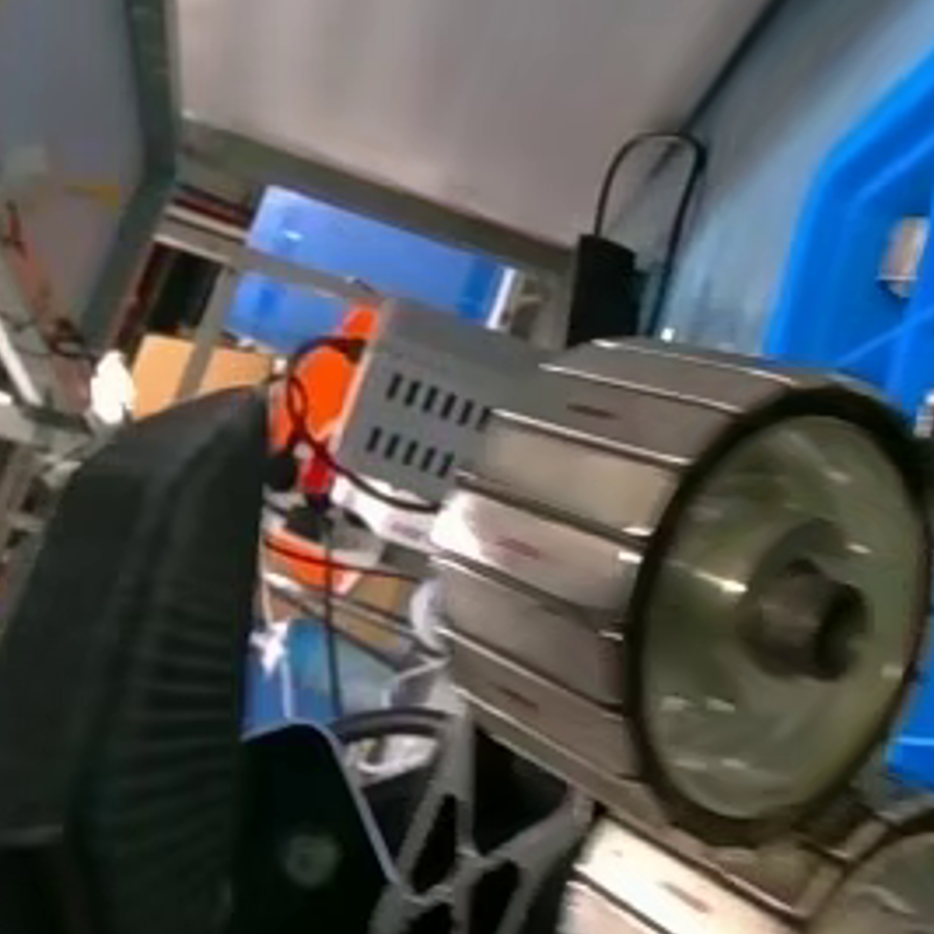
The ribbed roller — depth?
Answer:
9.8 centimeters.
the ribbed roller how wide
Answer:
3.9 centimeters.
